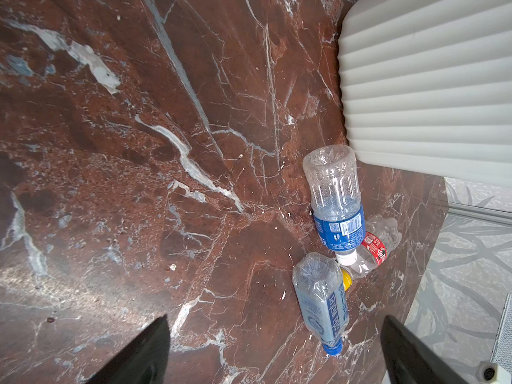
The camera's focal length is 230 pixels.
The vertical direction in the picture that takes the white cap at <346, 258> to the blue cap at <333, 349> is down.
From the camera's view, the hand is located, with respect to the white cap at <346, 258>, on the left.
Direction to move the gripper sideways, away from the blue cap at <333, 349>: left.
